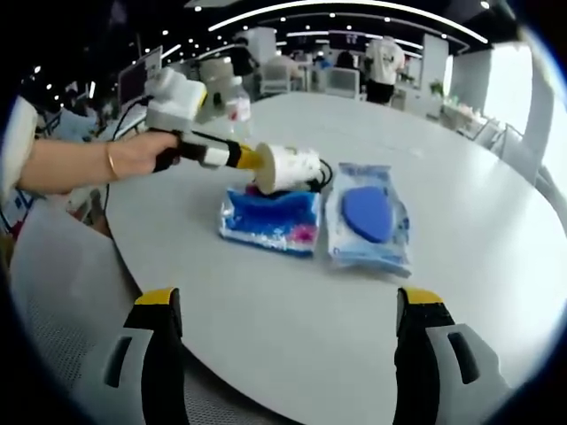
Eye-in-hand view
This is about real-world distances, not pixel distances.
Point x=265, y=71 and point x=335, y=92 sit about 128.7cm from each other.
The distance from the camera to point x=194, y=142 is 19.4cm.
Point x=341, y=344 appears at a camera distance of 14.2cm.
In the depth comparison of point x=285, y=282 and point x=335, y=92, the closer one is point x=285, y=282.
